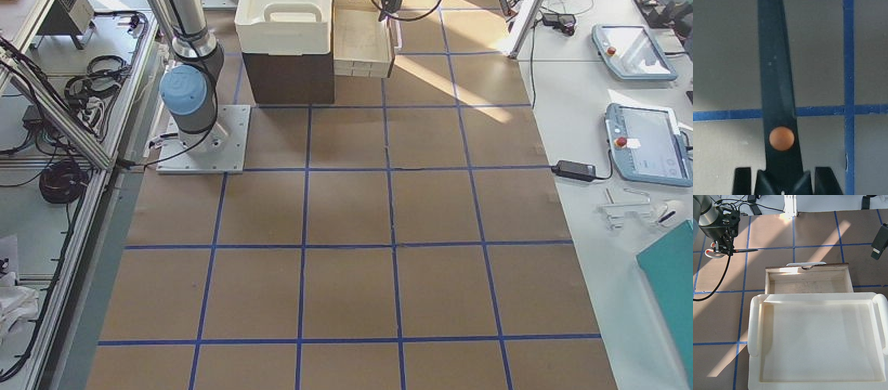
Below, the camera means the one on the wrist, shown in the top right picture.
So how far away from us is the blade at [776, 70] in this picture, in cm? 14.7 cm
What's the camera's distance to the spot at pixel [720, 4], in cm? 33.1 cm
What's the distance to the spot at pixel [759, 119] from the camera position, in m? 0.349 m
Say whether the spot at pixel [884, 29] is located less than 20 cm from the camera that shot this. No
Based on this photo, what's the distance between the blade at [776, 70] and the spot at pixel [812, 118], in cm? 21.0 cm
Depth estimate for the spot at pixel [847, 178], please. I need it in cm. 36.0 cm
